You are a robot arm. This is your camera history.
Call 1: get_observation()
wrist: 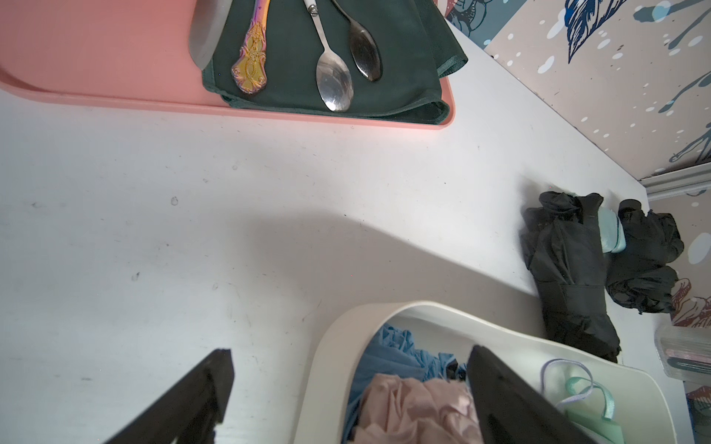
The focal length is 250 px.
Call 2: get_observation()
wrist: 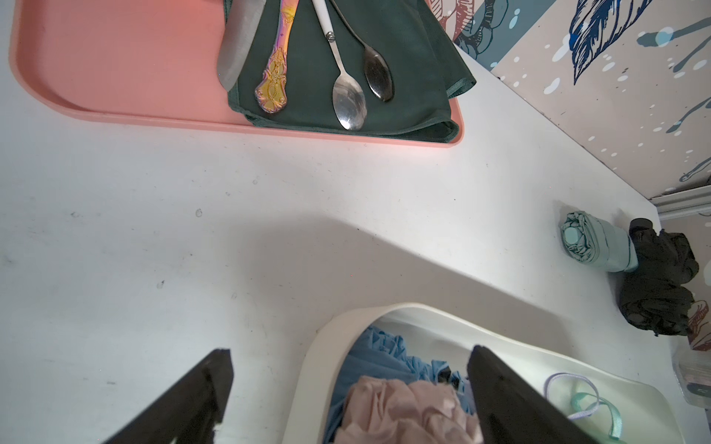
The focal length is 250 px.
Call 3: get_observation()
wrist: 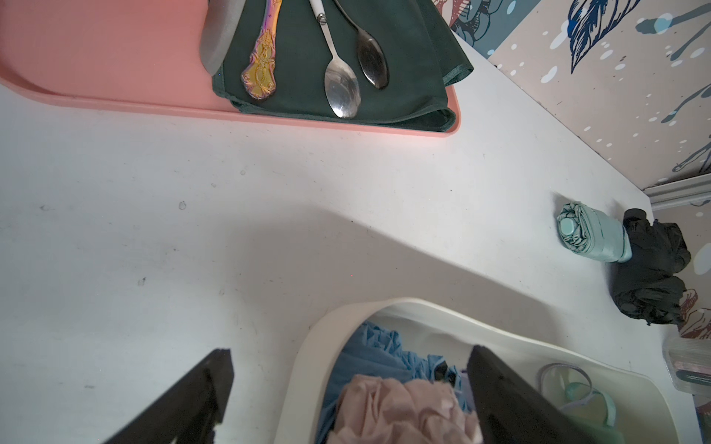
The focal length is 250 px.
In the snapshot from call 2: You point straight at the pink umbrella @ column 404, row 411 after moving 0.021 metres to the right and 0.023 metres down.
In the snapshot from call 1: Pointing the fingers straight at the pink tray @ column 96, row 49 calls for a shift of 0.167 metres to the left and 0.106 metres up.
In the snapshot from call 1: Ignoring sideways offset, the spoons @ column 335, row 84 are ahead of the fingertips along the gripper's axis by 0.196 metres.
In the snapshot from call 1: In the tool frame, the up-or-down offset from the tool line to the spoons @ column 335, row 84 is 0.086 metres up.
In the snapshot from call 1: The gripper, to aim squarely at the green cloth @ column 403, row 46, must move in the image up.
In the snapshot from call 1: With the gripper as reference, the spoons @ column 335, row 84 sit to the left.
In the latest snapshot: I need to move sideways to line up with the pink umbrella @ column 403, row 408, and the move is 0.020 metres to the right.
